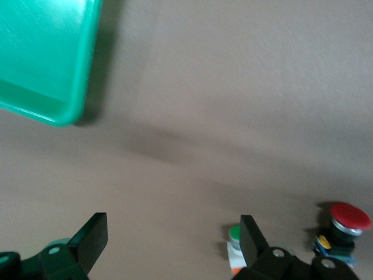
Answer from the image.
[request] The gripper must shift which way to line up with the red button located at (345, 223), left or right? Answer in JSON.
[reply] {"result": "right"}
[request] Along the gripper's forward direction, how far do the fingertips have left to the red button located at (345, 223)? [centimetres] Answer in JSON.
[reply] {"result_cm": 8.0}
